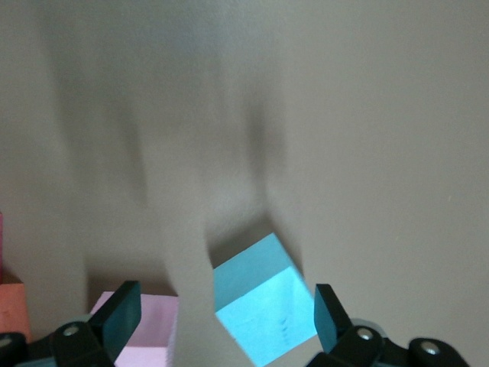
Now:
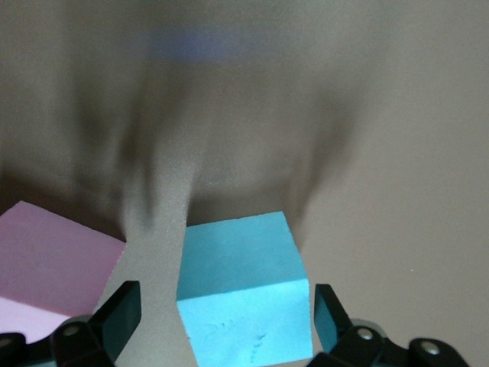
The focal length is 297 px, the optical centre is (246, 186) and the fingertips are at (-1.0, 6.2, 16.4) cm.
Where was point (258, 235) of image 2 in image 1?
[259, 253]
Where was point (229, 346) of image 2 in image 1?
[265, 336]
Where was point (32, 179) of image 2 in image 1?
[107, 274]
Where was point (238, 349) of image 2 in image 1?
[272, 336]
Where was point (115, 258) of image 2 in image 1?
[175, 311]
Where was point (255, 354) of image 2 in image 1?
[286, 337]
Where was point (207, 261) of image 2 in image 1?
[230, 282]
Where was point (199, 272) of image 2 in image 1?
[226, 291]
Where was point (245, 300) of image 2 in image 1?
[258, 296]
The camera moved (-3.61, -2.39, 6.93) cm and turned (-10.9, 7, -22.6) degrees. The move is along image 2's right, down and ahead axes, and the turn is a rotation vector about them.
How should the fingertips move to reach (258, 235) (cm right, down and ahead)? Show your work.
In image 1: (259, 253)
Lens distortion: small
With the camera's turn undone = (259, 253) rotated by (10.9, -7, 22.6) degrees = (208, 190)
Shift in x = 208 − 258 = -50 px
Pixels from centre = 208 − 246 = -38 px
Depth = (focal length × move right − pixels from centre × move ahead) ÷ shift = (297 × (-3.61) − (-38) × 6.93) ÷ (-50) = (-1072.17 − (-263.34)) ÷ (-50) = -808.83 ÷ (-50) = 16.2 cm
Right of the camera = (x − centre x) × depth ÷ focal length = (258 − 246) × 16.2 ÷ 297 = 0.7 cm
Down from the camera = (y − centre y) × depth ÷ focal length = (235 − 186) × 16.2 ÷ 297 = 2.7 cm
From the fingertips = (right, down, depth) − fingertips = (0.7, 2.7, 16.2) − (-1.0, 6.2, 16.4) = (1.7, -3.5, -0.2) cm
Would closing now pinch that exact spot? no
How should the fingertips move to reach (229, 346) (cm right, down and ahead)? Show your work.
In image 1: (265, 336)
Lens distortion: small
With the camera's turn undone = (265, 336) rotated by (10.9, -7, 22.6) degrees = (184, 262)
Shift in y = 262 − 346 = -84 px
Pixels from centre = 262 − 186 = 76 px
Depth = (focal length × move down − pixels from centre × move ahead) ÷ shift = (297 × (-2.39) − 76 × 6.93) ÷ (-84) = (-709.83 − 526.68) ÷ (-84) = -1236.51 ÷ (-84) = 14.7 cm
Right of the camera = (x − centre x) × depth ÷ focal length = (229 − 246) × 14.7 ÷ 297 = -0.8 cm
Down from the camera = (y − centre y) × depth ÷ focal length = (346 − 186) × 14.7 ÷ 297 = 7.9 cm
From the fingertips = (right, down, depth) − fingertips = (-0.8, 7.9, 14.7) − (-1.0, 6.2, 16.4) = (0.2, 1.7, -1.7) cm
Would closing now pinch that exact spot? maybe
